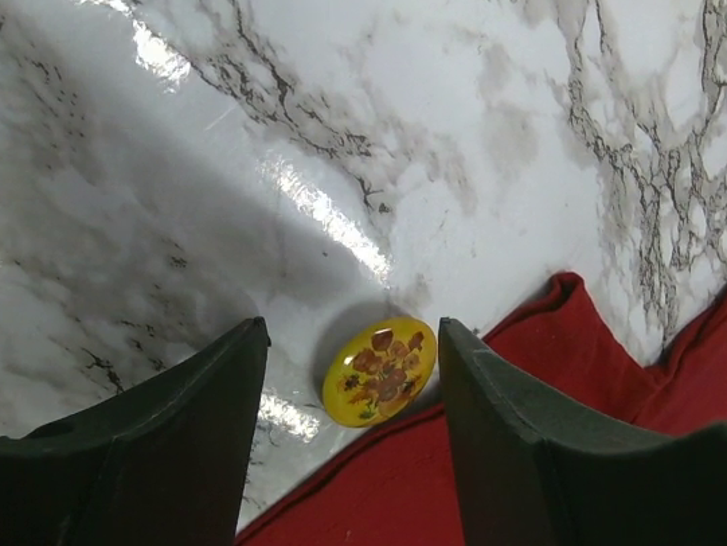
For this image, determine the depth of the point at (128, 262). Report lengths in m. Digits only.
0.130
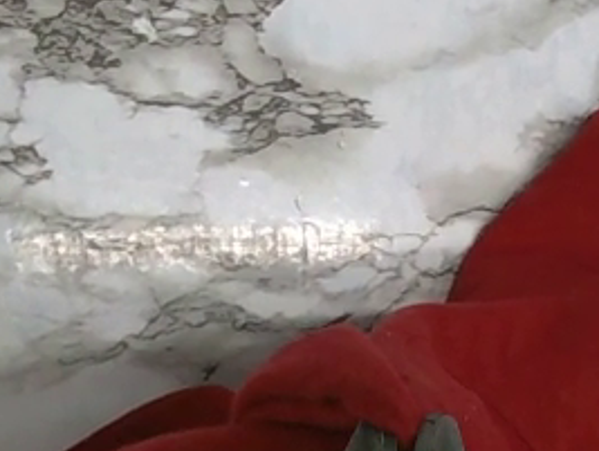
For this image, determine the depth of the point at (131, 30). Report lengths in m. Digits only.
0.299
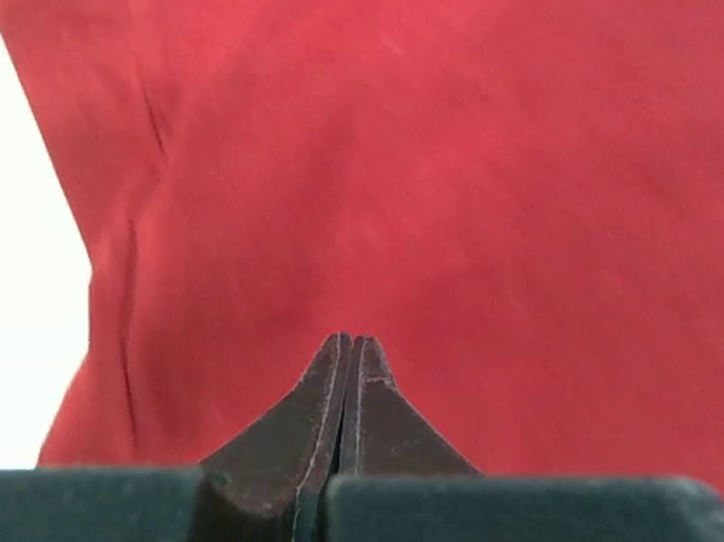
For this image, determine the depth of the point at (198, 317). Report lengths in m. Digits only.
0.174
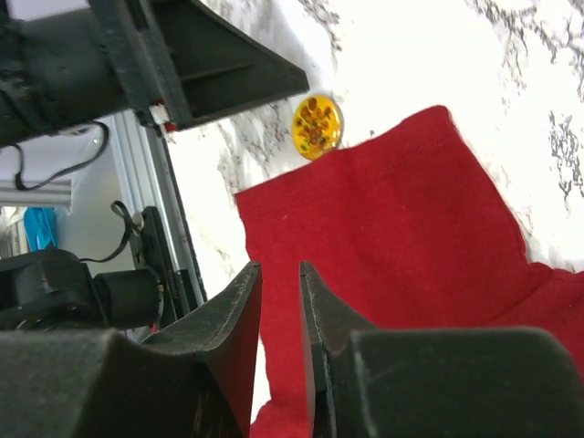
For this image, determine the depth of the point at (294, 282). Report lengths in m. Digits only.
0.266
